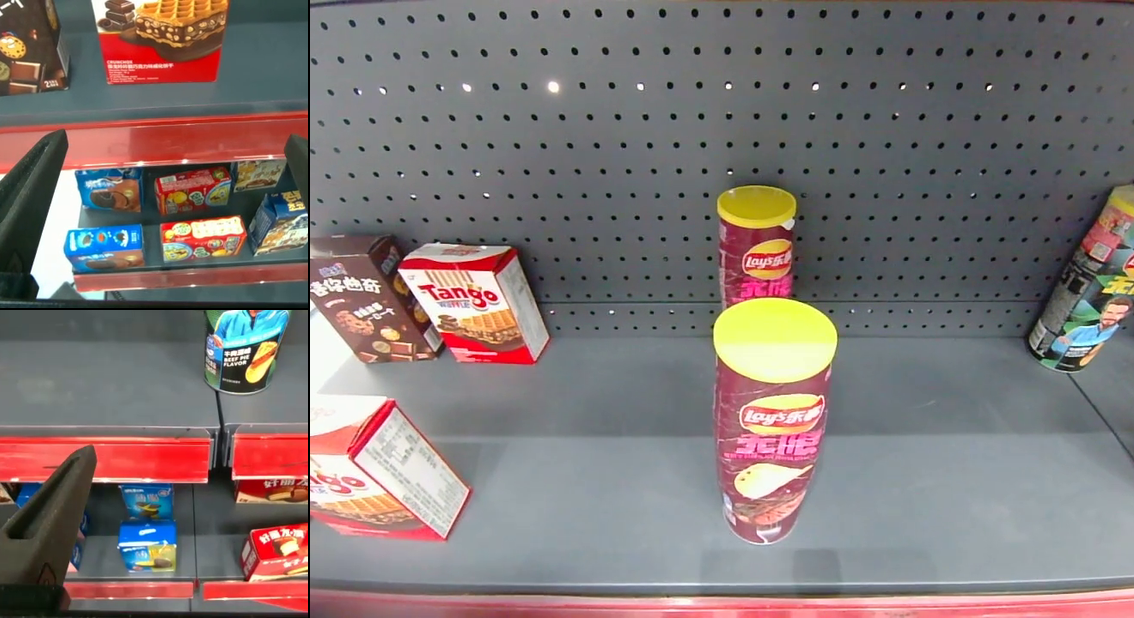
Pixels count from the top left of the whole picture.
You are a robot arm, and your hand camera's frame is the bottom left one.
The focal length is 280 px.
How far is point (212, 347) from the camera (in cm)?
23.8
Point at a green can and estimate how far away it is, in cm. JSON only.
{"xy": [245, 348], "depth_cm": 22.9}
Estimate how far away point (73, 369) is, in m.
0.29
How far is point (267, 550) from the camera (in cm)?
48.1
